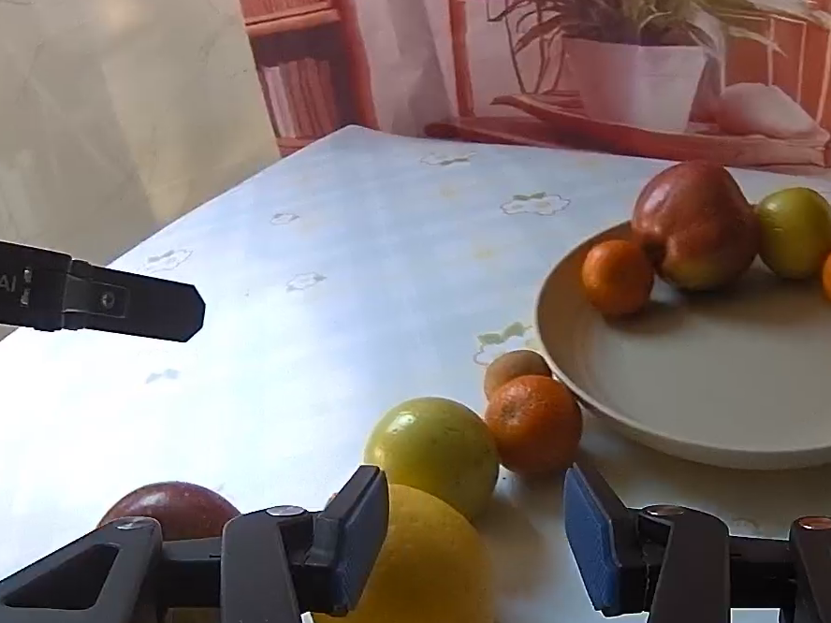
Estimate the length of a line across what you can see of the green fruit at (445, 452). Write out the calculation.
Real size ~ 4.5 cm
Opposite edges: (379, 422), (497, 476)
Size in the image = sqrt((497 - 379)**2 + (476 - 422)**2) = 130 px
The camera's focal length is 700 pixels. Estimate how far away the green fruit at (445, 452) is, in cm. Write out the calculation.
Depth = focal length * real size / size in the image = 700 * 4.5 / 130 = 24.2 cm
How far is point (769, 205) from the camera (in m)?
0.330
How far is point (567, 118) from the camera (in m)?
0.675
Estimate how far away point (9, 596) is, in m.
0.064
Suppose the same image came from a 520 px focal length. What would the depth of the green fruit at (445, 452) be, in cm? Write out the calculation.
Depth = focal length * real size / size in the image = 520 * 4.5 / 130 = 18.0 cm
